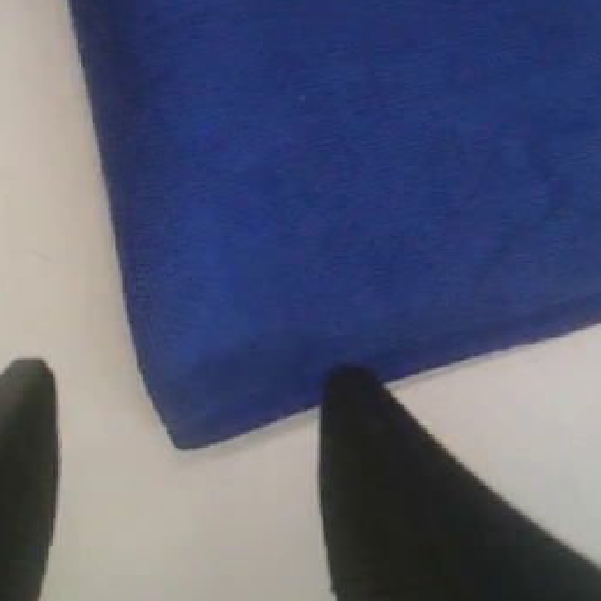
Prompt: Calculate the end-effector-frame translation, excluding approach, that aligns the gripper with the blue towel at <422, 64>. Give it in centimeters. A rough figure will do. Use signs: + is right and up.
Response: [5, 3]

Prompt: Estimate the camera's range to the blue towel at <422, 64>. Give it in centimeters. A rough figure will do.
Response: 19

